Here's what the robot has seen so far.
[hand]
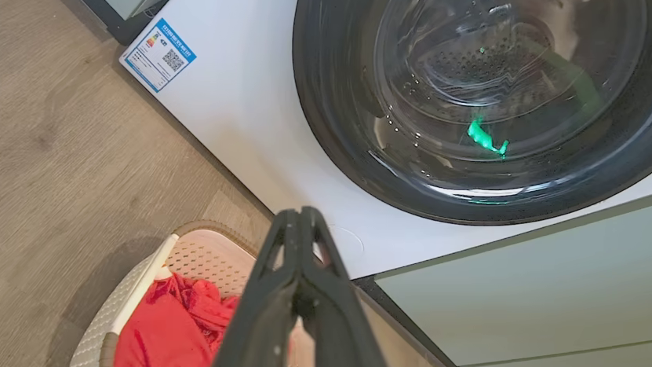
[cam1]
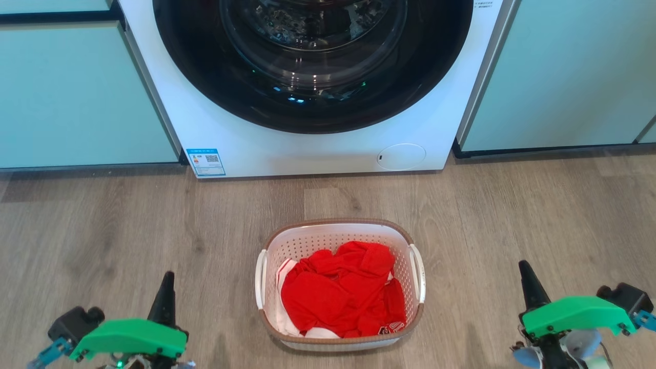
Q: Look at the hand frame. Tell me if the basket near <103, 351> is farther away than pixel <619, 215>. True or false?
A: false
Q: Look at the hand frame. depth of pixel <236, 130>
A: around 620 millimetres
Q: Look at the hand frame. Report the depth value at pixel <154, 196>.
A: around 578 millimetres
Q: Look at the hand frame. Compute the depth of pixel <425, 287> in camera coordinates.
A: around 824 millimetres
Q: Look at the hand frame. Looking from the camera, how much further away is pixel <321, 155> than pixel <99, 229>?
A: around 119 millimetres
